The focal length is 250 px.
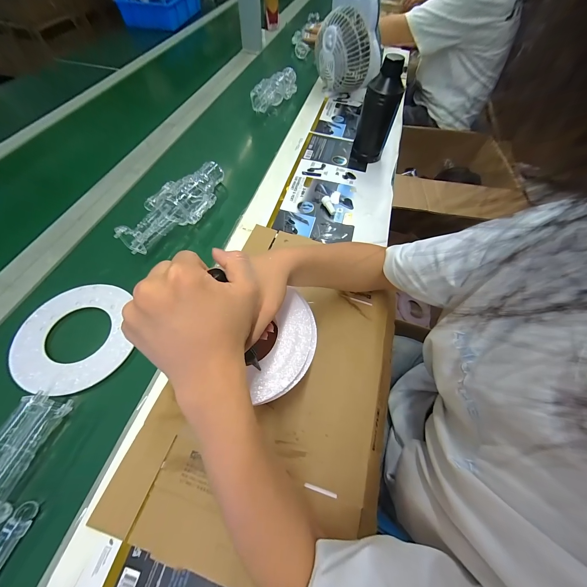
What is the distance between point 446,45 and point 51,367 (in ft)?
5.02

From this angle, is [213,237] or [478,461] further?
[213,237]

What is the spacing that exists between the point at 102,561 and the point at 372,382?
0.41 metres

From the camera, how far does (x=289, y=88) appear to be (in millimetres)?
886

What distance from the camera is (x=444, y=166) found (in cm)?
119.7

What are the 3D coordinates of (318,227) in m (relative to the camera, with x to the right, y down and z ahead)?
(0.059, -0.153, 0.591)

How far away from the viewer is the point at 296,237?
0.56 meters

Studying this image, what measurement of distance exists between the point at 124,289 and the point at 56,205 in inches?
20.93

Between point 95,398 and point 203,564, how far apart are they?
11.50 inches

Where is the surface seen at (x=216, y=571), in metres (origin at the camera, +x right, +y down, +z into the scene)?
(-0.089, 0.322, 0.292)

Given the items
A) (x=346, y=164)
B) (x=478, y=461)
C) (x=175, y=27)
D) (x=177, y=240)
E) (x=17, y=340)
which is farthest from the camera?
(x=175, y=27)

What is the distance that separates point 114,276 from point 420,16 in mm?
1302

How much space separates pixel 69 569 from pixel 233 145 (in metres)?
1.05

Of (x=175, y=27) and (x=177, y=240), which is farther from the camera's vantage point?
(x=175, y=27)

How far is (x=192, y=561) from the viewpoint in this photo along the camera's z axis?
11.61 inches

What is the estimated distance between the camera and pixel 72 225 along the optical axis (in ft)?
1.82

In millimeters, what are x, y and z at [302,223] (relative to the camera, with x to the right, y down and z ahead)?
(21, -163, 594)

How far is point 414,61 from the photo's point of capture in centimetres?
140.1

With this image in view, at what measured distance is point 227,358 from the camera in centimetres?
20.5

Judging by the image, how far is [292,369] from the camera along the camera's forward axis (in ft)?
1.10

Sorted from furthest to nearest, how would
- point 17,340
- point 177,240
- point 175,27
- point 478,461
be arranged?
point 175,27, point 177,240, point 17,340, point 478,461

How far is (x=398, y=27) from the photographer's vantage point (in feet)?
3.30

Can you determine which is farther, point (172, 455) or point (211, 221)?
point (211, 221)
